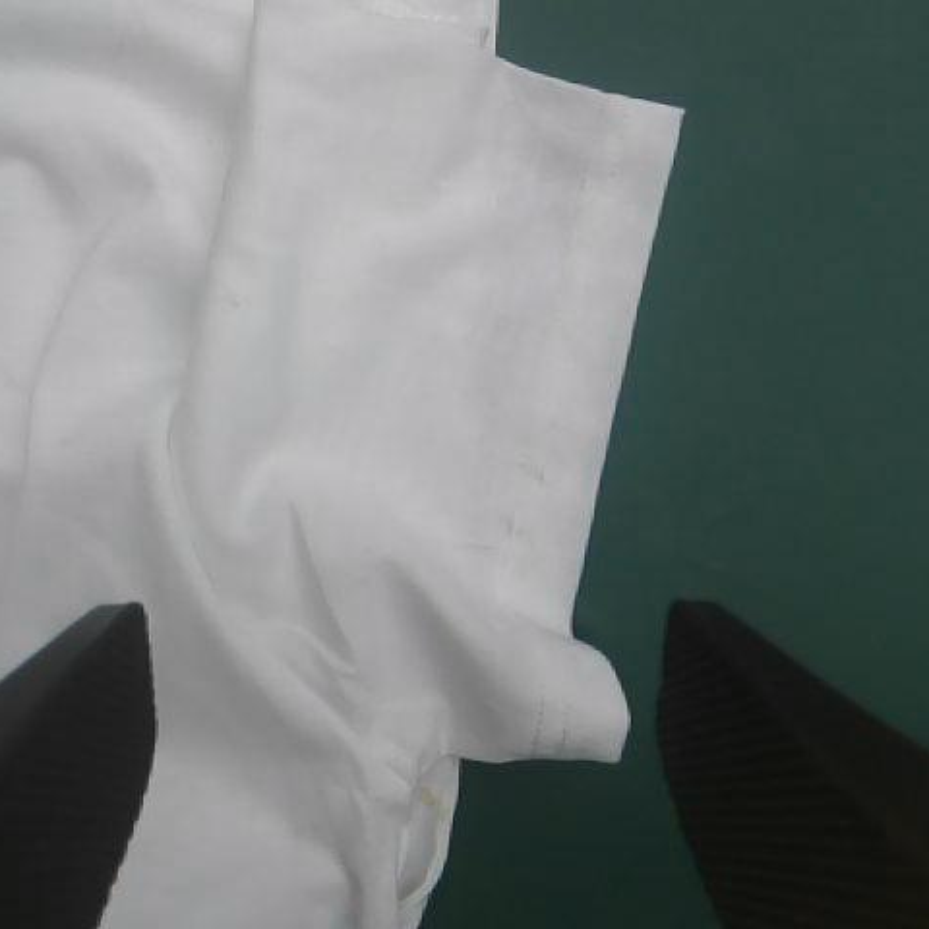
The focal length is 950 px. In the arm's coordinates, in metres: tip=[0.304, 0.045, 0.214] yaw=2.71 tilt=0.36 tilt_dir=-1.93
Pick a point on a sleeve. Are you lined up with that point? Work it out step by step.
Sleeve: at (566, 388)
Spot straight below the gripper: (404, 540)
Error right in the image ~ 0.042 m
Error up in the image ~ 0.042 m
Image right, in the arm's axes = (cos(yaw), sin(yaw)) = (cos(2.71), sin(2.71)) = (-0.908, 0.418)
Image up, in the arm's axes = (-sin(yaw), cos(yaw)) = (-0.418, -0.908)
Move = error right * image right + error up * image up = 0.042 * (-0.908, 0.418) + 0.042 * (-0.418, -0.908) = (-0.056, -0.021) m
Target = tip + move = (0.304, 0.045) + (-0.056, -0.021) = (0.248, 0.024) m
Length of the move = sqrt((-0.056)**2 + (-0.021)**2) = 0.060 m
Lined up (within 0.02 m)? 0.060 >= 0.02, so no
